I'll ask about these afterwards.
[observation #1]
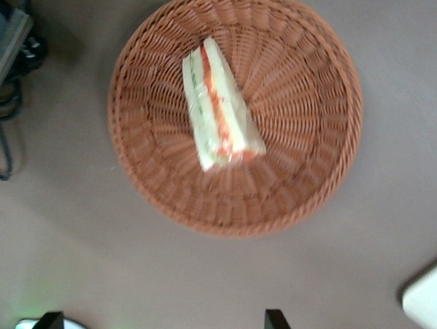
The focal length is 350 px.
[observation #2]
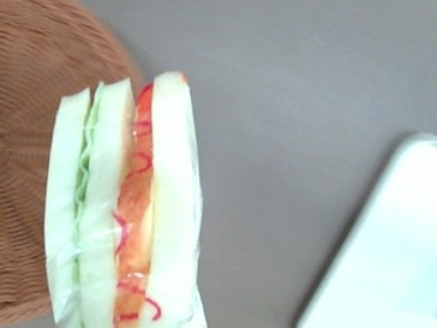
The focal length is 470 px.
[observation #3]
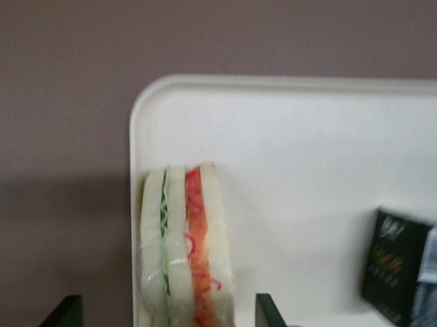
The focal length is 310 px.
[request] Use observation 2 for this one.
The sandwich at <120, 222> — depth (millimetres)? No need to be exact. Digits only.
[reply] 128
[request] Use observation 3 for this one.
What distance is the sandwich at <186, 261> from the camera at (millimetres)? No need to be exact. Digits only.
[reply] 167
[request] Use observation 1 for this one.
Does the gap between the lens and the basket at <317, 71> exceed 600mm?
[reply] no
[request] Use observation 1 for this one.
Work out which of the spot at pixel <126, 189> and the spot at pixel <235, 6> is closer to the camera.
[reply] spot at pixel <235, 6>
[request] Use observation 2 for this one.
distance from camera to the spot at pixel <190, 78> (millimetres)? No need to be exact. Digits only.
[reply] 425
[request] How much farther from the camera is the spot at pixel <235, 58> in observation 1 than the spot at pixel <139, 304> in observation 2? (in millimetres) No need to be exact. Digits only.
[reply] 296
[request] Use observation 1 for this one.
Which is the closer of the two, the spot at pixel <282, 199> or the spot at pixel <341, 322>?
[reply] spot at pixel <282, 199>
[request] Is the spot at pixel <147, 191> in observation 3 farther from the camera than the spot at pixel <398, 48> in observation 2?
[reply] no
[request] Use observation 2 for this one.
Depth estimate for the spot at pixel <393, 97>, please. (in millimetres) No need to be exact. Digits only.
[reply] 471
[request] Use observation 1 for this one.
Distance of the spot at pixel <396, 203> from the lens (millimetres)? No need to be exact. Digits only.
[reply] 467
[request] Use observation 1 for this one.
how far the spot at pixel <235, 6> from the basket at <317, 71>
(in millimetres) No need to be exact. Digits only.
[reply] 115
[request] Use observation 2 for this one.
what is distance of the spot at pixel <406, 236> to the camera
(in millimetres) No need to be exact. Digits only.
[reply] 510
